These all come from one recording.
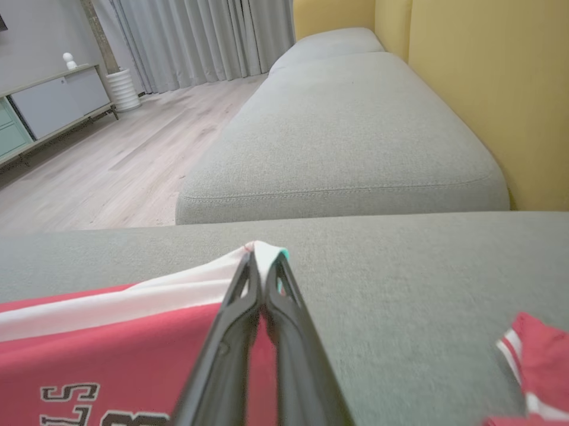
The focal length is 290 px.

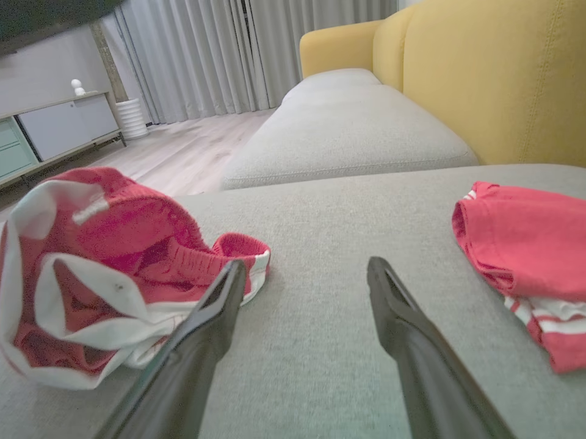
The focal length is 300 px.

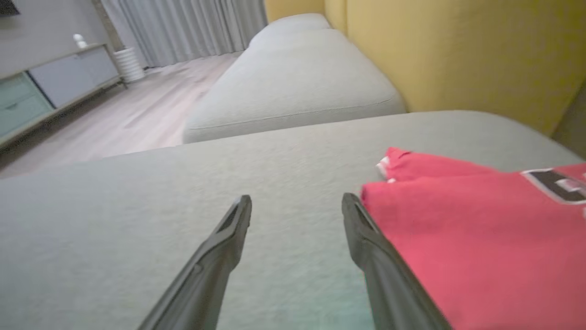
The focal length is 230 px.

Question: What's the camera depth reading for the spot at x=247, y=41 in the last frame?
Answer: 321.5 centimetres.

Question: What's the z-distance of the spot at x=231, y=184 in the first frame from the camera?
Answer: 50.6 centimetres.

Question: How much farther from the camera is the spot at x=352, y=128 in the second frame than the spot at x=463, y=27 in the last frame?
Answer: 35.9 centimetres.

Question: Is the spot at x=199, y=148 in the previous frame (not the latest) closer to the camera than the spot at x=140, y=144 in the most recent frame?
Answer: No.

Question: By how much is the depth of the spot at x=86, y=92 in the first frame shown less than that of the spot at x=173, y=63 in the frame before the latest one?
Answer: 121.4 centimetres.

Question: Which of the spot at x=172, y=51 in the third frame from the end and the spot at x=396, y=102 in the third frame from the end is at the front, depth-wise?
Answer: The spot at x=396, y=102 in the third frame from the end.

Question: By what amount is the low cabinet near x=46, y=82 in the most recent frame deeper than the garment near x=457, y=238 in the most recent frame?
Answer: 155.5 centimetres.

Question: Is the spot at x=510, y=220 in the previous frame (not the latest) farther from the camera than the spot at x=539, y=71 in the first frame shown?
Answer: No.

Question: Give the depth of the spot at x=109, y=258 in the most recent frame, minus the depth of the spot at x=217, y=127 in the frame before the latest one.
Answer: -293.3 centimetres.

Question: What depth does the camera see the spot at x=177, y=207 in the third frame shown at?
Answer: 24.2 centimetres.

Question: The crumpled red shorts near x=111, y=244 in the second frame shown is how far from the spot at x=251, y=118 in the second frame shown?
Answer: 330.8 centimetres.

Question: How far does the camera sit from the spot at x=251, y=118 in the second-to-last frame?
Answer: 330.0 centimetres.

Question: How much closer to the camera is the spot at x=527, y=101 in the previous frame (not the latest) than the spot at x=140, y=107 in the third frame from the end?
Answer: 257.6 centimetres.

